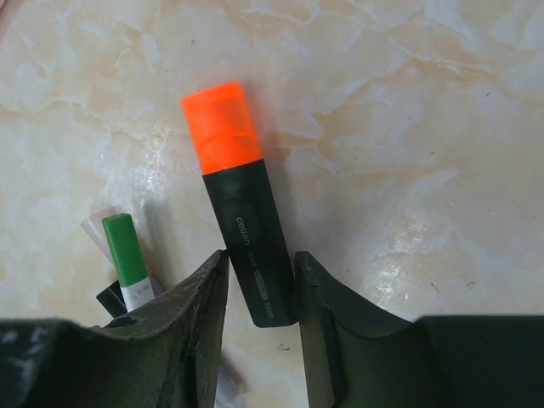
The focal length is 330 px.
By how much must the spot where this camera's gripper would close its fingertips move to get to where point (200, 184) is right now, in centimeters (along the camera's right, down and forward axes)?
(-2.9, -3.1, 0.3)

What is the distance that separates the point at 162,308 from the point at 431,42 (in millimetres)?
131

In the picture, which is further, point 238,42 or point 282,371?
point 282,371

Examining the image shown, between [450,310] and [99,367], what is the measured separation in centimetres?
14.9

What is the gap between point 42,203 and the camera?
169 mm

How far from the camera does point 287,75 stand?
136 mm

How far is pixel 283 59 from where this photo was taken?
0.135m

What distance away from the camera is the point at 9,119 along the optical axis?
162 millimetres

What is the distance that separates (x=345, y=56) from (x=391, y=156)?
0.145 feet

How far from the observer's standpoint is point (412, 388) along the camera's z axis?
39 millimetres

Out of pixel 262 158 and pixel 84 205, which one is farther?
pixel 84 205

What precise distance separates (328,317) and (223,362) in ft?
0.380

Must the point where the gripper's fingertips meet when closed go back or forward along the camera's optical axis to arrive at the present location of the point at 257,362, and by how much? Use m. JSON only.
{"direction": "forward", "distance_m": 0.019}

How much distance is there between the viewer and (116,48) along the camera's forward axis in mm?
146

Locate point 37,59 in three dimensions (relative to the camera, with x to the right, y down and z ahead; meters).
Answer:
(-0.109, -0.068, 0.153)

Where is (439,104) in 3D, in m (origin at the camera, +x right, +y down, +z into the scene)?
(0.066, -0.040, 0.129)

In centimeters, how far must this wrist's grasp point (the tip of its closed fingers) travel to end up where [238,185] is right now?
3.7

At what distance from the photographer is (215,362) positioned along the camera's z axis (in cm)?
10.2

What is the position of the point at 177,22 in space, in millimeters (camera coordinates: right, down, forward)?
(-40, -78, 139)

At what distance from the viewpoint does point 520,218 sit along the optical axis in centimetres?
13.3

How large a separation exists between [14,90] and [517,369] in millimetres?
207

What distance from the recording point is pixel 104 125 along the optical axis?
0.506ft

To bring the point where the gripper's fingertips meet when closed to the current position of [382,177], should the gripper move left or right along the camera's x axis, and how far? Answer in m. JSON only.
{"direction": "right", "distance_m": 0.050}

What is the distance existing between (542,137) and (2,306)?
0.910 feet
